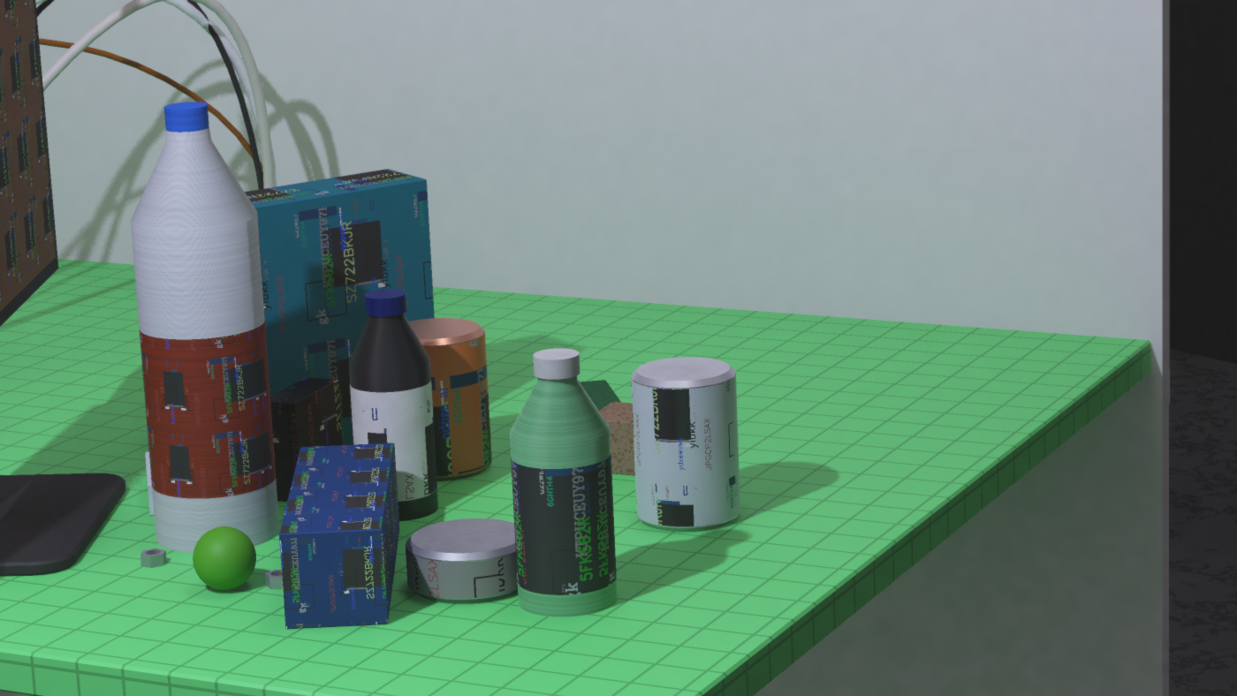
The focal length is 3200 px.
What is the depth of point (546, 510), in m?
2.07
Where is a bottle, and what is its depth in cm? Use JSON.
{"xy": [396, 399], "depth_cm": 228.4}
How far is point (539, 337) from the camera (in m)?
2.82
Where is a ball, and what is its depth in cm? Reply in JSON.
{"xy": [224, 557], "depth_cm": 214.7}
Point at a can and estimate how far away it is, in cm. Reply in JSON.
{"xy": [686, 443], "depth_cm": 223.4}
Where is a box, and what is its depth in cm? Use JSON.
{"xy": [340, 536], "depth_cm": 207.0}
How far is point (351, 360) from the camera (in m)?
2.30
